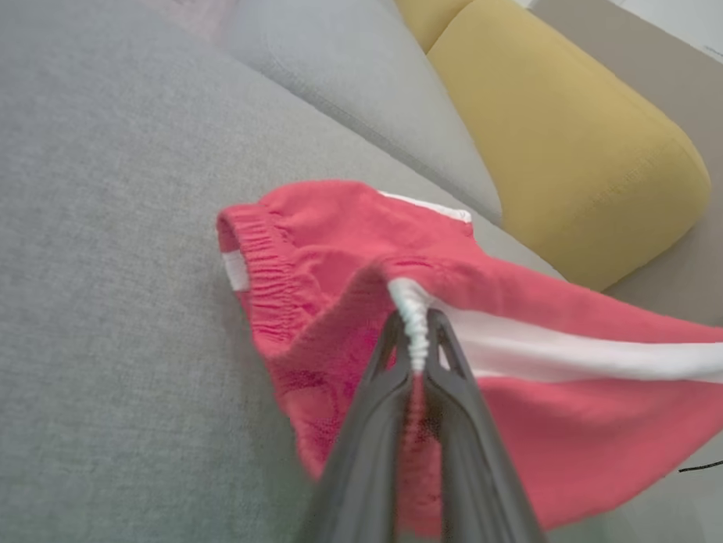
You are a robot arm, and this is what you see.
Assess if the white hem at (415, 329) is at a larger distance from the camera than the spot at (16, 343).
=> no
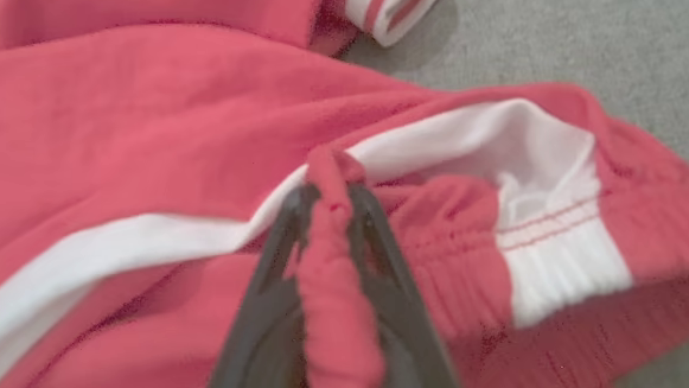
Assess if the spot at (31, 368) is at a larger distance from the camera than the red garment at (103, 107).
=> no
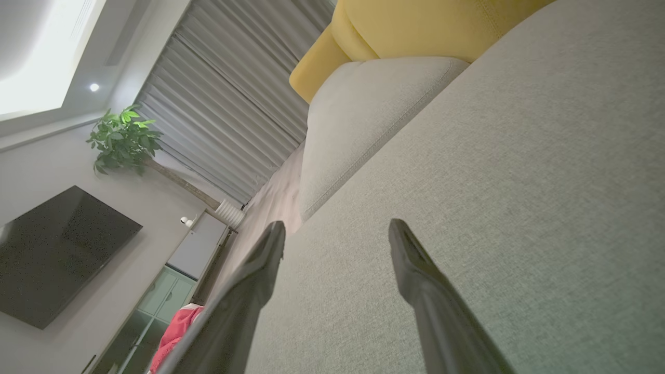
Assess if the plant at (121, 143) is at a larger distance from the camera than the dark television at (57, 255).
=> yes
